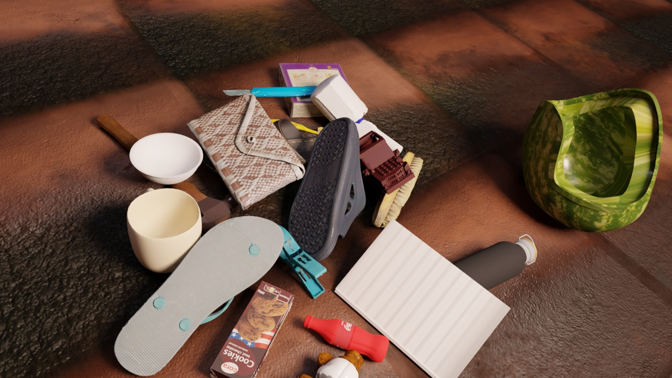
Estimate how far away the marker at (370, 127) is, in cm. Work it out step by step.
Opposite edges: (355, 124), (402, 149)
Real span across the view ≈ 11.1 cm
Apparent span = √((402 - 355)² + (149 - 124)²) = 53 px
Focal length ≈ 480 px
Depth = focal length · real span / apparent span = 480 · 11.1 / 53 = 100.5 cm
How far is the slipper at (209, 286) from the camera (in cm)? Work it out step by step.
Opposite edges: (119, 364), (274, 222)
Real span across the view ≈ 28.9 cm
Apparent span = √((274 - 119)² + (364 - 222)²) = 210 px
Depth = focal length · real span / apparent span = 480 · 28.9 / 210 = 66.1 cm
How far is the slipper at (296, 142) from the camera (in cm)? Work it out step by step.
Opposite edges: (203, 156), (312, 147)
Real span across the view ≈ 19.7 cm
Apparent span = √((312 - 203)² + (156 - 147)²) = 109 px
Depth = focal length · real span / apparent span = 480 · 19.7 / 109 = 86.8 cm
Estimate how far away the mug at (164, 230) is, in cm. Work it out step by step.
Opposite edges: (164, 188), (164, 273)
Real span across the view ≈ 12.3 cm
Apparent span = 273 - 188 = 85 px
Depth = focal length · real span / apparent span = 480 · 12.3 / 85 = 69.5 cm
